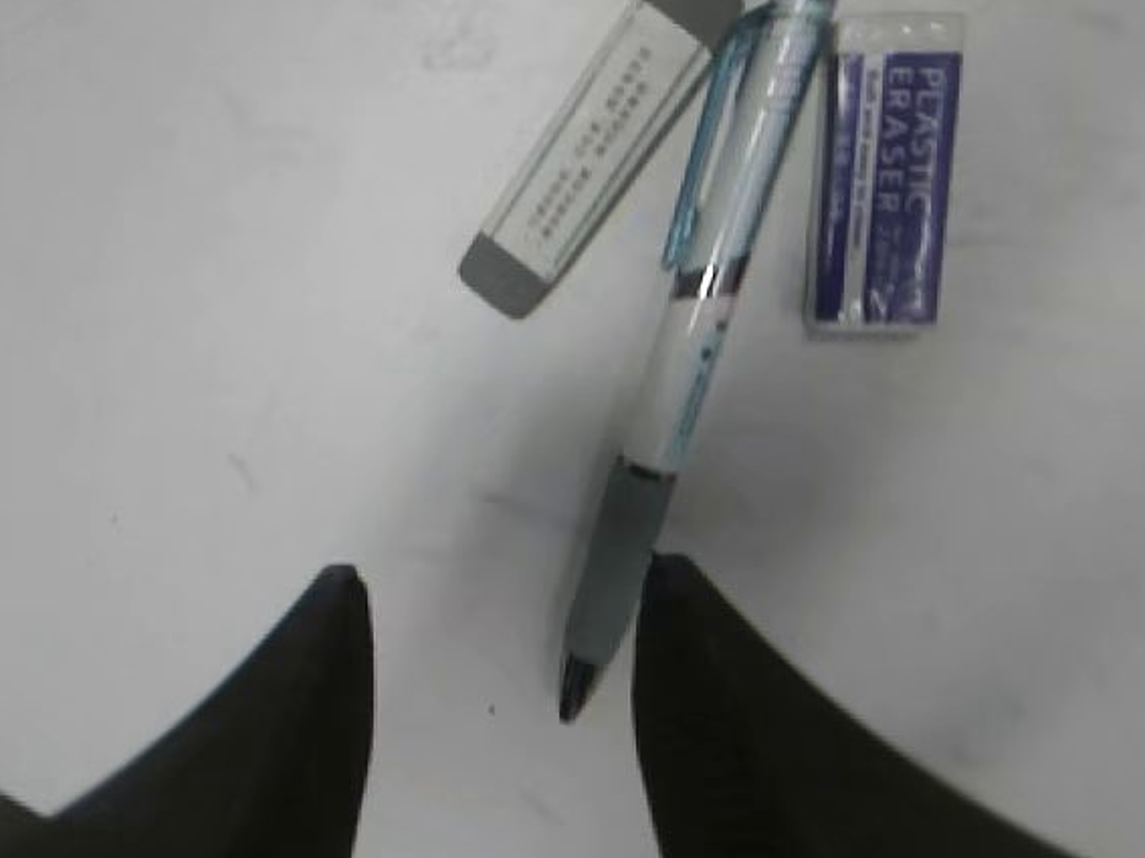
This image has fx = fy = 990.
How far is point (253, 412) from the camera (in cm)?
19.2
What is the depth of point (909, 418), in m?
0.18
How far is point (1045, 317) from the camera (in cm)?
17.4
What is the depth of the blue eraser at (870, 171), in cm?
15.2
